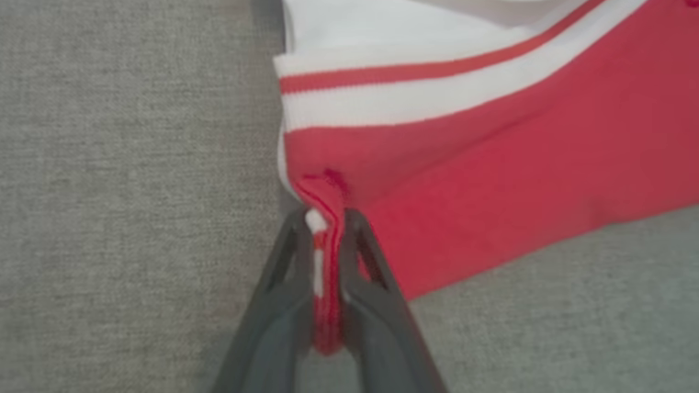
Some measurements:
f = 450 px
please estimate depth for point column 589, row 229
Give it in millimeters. Somewhere near 137 mm.
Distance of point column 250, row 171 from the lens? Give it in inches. About 4.7 in from the camera.
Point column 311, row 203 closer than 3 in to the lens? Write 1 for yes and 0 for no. 0
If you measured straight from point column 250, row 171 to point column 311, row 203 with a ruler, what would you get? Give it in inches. Straight line: 1.0 in.
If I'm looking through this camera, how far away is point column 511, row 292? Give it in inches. 5.1 in.
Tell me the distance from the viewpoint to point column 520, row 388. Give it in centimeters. Its depth is about 12.5 cm.
